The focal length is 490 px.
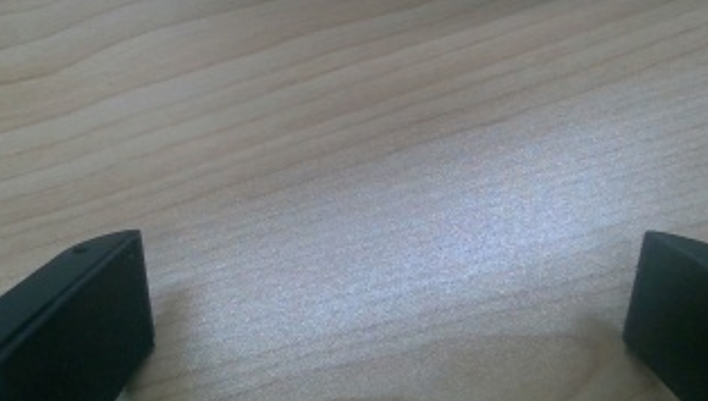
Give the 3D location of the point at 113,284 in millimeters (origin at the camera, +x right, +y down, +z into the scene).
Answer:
(-42, 15, 84)

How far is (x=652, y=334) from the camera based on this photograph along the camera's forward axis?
9.4 centimetres

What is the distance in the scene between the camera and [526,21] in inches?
6.99

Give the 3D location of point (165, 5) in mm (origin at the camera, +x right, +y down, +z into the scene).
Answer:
(-70, -72, 183)

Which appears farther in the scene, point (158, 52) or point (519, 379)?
point (158, 52)

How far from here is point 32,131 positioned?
0.503 ft

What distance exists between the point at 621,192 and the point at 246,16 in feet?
0.454

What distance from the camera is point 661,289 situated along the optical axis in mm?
92

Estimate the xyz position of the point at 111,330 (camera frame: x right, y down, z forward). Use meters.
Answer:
(-0.042, 0.023, 0.083)

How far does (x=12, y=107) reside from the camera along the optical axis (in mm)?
158

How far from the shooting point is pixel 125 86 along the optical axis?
6.36 inches

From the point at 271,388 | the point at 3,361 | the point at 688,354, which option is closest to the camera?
the point at 3,361

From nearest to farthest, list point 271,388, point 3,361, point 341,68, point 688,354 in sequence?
point 3,361 < point 688,354 < point 271,388 < point 341,68

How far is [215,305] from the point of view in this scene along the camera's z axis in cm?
13.1

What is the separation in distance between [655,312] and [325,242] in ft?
0.264

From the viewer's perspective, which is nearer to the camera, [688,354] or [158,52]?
[688,354]

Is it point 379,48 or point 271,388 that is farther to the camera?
point 379,48

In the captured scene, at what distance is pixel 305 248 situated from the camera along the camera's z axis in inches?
5.43

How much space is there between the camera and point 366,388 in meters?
0.121

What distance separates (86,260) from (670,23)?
0.197m

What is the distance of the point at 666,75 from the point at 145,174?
17.2 cm

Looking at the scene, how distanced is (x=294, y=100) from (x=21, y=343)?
0.376ft

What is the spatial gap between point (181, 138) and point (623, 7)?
0.161m
